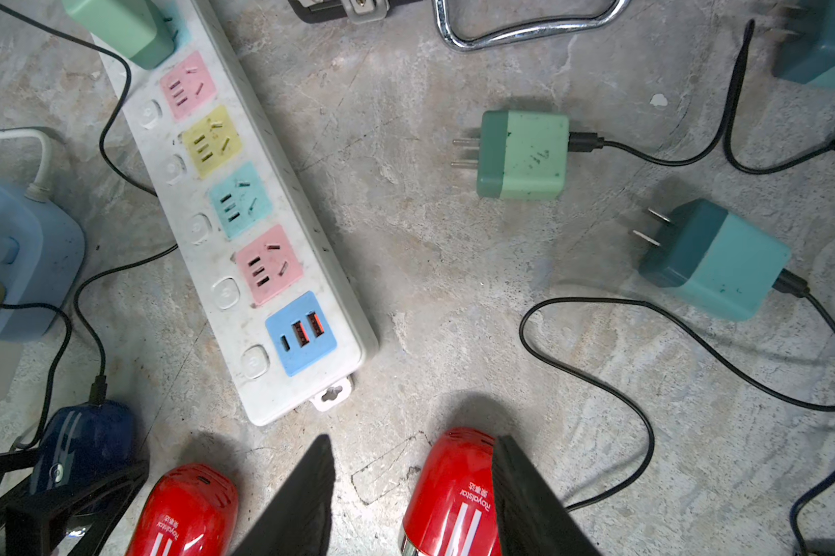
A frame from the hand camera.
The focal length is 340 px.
<question>On a slide of this picture viewed from its reverse side, which way from the green adapter at pixel [713, 258] is the pale plastic power strip at pixel [275, 392], right or left?</question>
<answer>Right.</answer>
<question>If the green adapter at pixel [713, 258] and the pale plastic power strip at pixel [275, 392] were packed into a tray keeping their left-to-right order from the photo, which end would the pale plastic power strip at pixel [275, 392] go in, left or right?</question>
<answer>Left.</answer>
